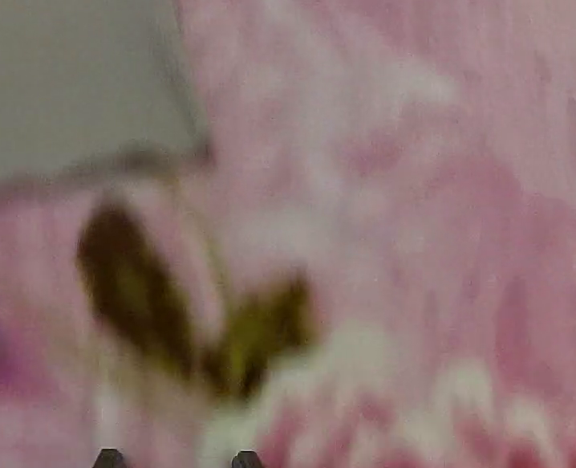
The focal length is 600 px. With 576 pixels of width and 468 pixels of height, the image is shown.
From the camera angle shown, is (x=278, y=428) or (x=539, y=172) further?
(x=539, y=172)

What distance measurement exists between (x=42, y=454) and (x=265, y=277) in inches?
3.15

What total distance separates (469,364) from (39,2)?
0.566 ft

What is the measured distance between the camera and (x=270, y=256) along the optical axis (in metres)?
0.17

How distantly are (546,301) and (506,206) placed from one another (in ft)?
0.10

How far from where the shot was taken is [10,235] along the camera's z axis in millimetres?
155

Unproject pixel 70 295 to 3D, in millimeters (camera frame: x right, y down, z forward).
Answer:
(-60, 16, 155)

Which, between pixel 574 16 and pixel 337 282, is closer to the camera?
pixel 337 282

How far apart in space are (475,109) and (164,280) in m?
0.11

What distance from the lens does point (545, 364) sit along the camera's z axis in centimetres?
17.3

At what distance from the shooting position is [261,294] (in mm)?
164

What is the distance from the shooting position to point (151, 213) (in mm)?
163

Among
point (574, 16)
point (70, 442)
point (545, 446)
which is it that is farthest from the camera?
point (574, 16)

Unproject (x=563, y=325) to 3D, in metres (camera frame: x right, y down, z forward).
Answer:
(0.090, 0.026, 0.176)

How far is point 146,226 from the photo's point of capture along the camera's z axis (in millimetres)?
162

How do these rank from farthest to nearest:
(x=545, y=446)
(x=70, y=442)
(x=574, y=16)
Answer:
(x=574, y=16) > (x=545, y=446) > (x=70, y=442)

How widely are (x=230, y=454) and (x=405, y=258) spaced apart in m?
0.07

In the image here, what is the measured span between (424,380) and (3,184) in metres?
0.13

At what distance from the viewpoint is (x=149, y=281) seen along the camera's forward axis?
0.523 ft

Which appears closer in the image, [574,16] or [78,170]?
[78,170]

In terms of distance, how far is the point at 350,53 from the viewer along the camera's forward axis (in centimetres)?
18.1

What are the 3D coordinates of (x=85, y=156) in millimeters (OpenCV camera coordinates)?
(-57, -23, 162)

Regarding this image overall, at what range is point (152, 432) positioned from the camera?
15.3 centimetres
